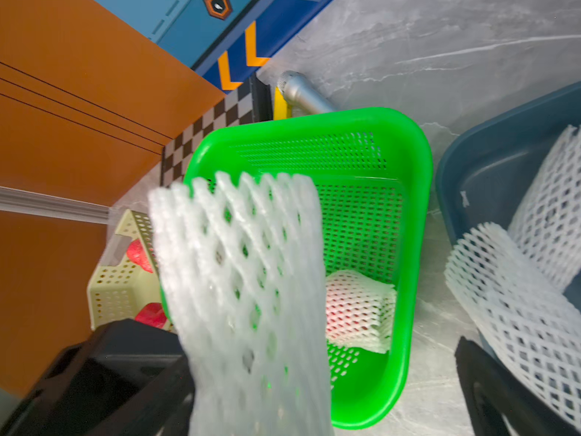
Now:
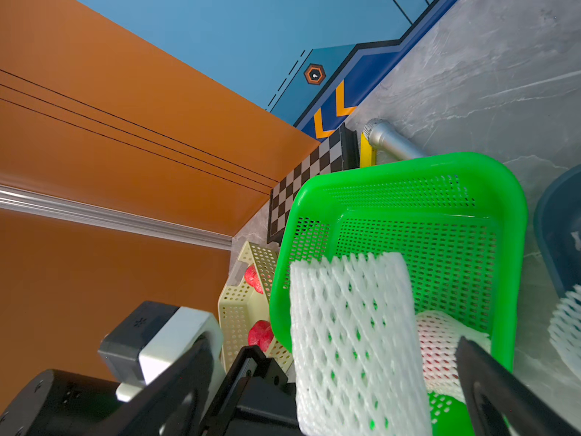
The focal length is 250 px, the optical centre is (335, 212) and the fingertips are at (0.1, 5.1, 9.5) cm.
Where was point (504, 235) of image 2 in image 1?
[412, 190]
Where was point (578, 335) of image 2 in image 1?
[464, 275]
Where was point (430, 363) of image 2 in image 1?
[341, 320]
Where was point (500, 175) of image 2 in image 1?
[411, 132]
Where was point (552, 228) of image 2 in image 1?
[448, 187]
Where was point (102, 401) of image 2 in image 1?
out of view
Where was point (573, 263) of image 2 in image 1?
[461, 217]
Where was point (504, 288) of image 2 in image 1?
[409, 241]
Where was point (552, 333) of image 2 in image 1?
[447, 275]
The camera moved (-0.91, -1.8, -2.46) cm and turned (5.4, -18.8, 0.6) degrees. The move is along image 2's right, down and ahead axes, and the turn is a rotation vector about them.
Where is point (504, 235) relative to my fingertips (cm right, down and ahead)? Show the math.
Match in image 1: (412, 190)
Lens distortion: small, but non-square pixels can throw off triangulation
Depth ≈ 20.5 cm
Right of the camera ≈ 13.9 cm
Down from the camera ≈ 1.7 cm
From the fingertips = (right, down, depth) − fingertips = (13.9, 1.7, 20.5) − (0.1, 5.1, 9.5) = (13.8, -3.4, 11.0) cm
Would closing now pinch that exact spot? no
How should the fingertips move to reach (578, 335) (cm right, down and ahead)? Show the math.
Match in image 1: (464, 275)
Lens distortion: small
Corrected for the turn = (464, 275) rotated by (-5.4, 18.8, -0.6) degrees = (604, 321)
Parallax in x = 604 − 578 = 26 px
Pixels from centre = 604 − 335 = 269 px
Depth = (focal length × move right − pixels from centre × move ahead) / parallax = (250 × (-0.91) − 269 × (-2.46)) / 26 = (-227.5 − (-661.74)) / 26 = 434.24 / 26 = 16.7 cm
Right of the camera ≈ 16.4 cm
Down from the camera ≈ 7.7 cm
From the fingertips = (right, down, depth) − fingertips = (16.4, 7.7, 16.7) − (0.1, 5.1, 9.5) = (16.3, 2.6, 7.2) cm
Would closing now pinch that exact spot? no
